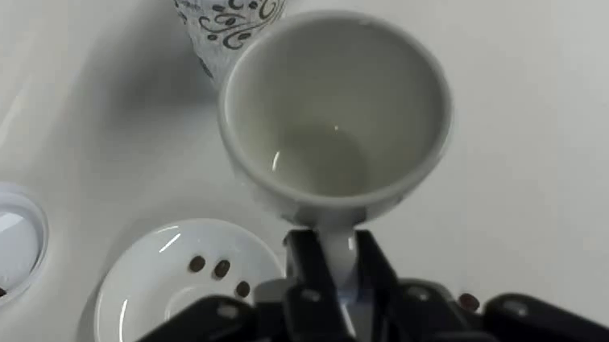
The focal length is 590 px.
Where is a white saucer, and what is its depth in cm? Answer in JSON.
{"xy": [118, 297], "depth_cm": 37.1}
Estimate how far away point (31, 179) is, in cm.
43.8
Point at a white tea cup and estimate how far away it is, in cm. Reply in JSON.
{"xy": [339, 87], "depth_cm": 18.4}
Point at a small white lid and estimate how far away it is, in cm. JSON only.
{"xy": [25, 225], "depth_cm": 42.0}
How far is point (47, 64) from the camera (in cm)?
49.0
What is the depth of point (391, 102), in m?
0.175
